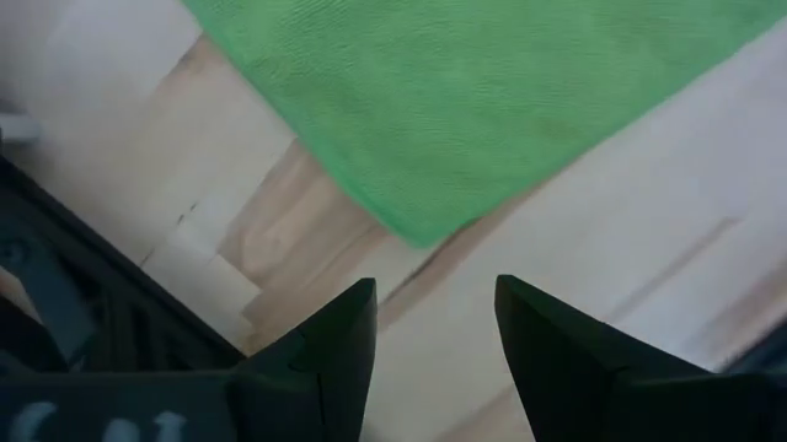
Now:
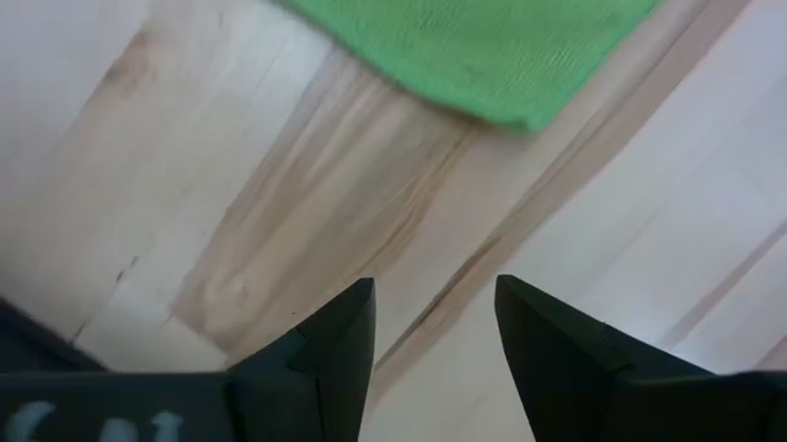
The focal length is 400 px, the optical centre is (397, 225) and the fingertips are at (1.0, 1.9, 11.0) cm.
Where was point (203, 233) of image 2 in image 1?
[246, 191]
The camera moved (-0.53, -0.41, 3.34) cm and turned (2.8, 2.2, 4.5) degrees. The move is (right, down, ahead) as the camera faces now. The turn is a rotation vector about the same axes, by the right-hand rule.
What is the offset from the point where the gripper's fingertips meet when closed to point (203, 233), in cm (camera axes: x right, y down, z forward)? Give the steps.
In image 1: (246, 191)
Lens distortion: small
Corrected for the turn = (246, 191) rotated by (-2.8, -2.2, -4.5) degrees = (227, 223)
Parallax in x = 227 - 203 = 24 px
Pixels from centre = 227 - 397 = -170 px
Depth = (focal length * move right - pixels from centre * move ahead) / parallax = (400 * (-0.53) - (-170) * 3.34) / 24 = (-212 - (-567.8)) / 24 = 355.8 / 24 = 14.8 cm
Right of the camera = (x - centre x) * depth / focal length = (203 - 397) * 14.8 / 400 = -7.2 cm
Down from the camera = (y - centre y) * depth / focal length = (233 - 225) * 14.8 / 400 = 0.3 cm
From the fingertips = (right, down, depth) - fingertips = (-7.2, 0.3, 14.8) - (1.0, 1.9, 11.0) = (-8.2, -1.6, 3.8) cm
Would closing now pinch that exact spot? no
